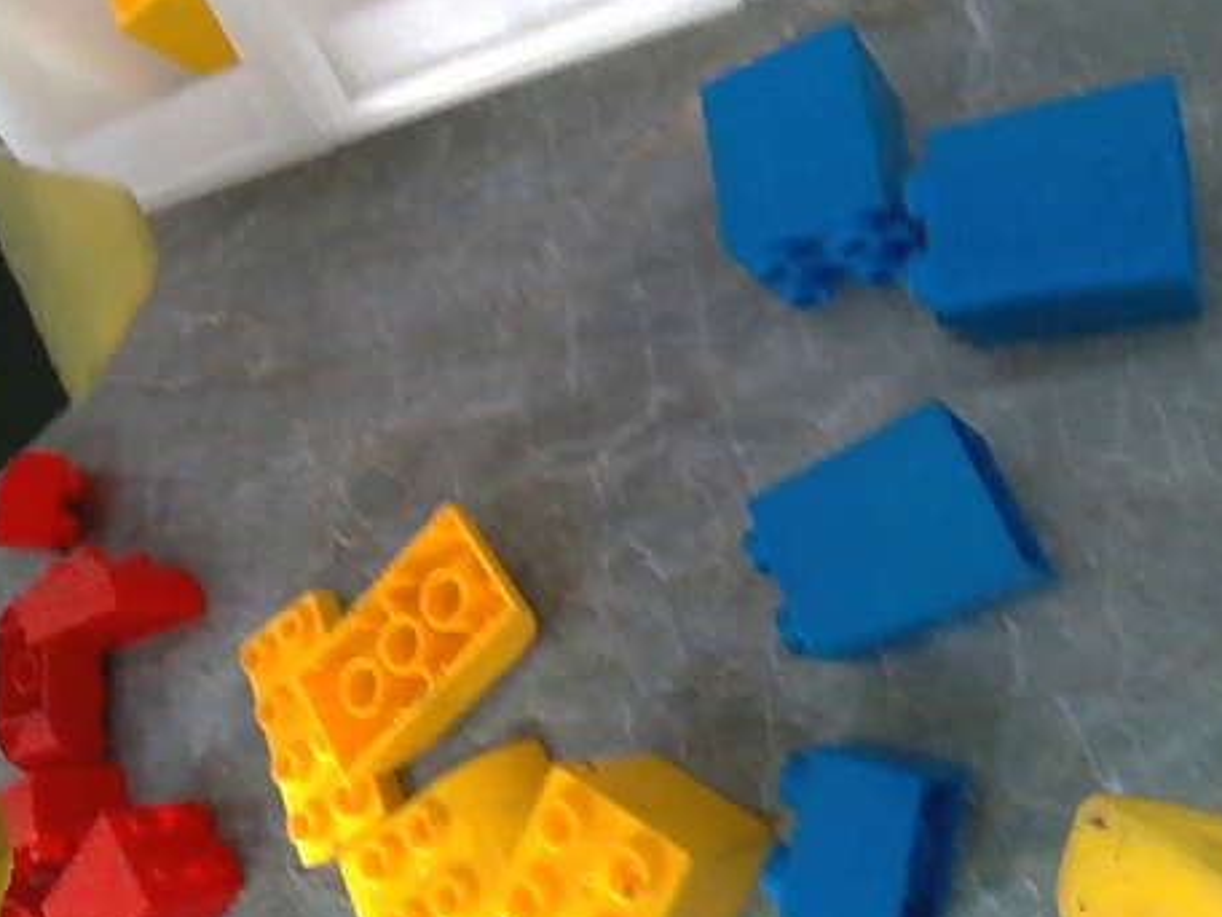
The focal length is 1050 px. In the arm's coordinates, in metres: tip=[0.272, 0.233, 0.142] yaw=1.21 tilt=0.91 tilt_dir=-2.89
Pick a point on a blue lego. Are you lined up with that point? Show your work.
Blue lego: at (869, 853)
Where the gripper would land if lowered straight down: (892, 789)
Gap right in the image ≈ -0.005 m
Gap up in the image ≈ -0.009 m
Image right, in the arm's axes = (cos(yaw), sin(yaw)) = (cos(1.21), sin(1.21)) = (0.353, 0.936)
Image up, in the arm's axes = (-sin(yaw), cos(yaw)) = (-0.936, 0.353)
Move = gap right * image right + gap up * image up = -0.005 * (0.353, 0.936) + (-0.009) * (-0.936, 0.353) = (0.007, -0.008) m
Goal = tip + move = (0.272, 0.233) + (0.007, -0.008) = (0.279, 0.225) m
Length of the move = sqrt(0.007^2 + (-0.008)^2) = 0.011 m
Lined up (within 0.02 m)? 0.011 < 0.02, so yes
